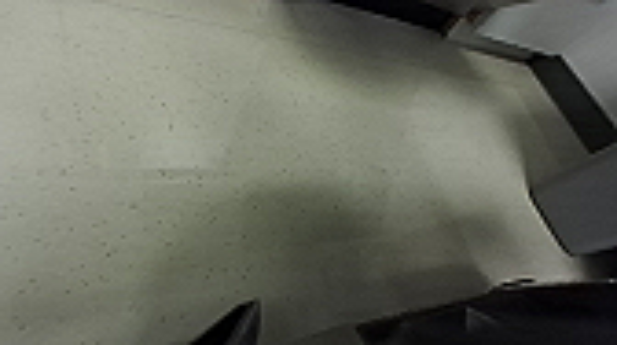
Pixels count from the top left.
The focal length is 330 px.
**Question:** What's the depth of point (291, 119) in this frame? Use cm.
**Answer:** 71.1 centimetres.

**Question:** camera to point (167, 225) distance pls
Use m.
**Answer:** Roughly 0.495 metres from the viewpoint.

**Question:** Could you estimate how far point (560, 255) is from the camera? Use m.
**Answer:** 0.853 metres, roughly.

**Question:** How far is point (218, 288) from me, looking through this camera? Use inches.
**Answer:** It's about 18.7 inches away.

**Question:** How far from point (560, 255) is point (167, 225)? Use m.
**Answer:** Roughly 0.935 metres.

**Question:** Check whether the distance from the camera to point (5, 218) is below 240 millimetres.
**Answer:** No.

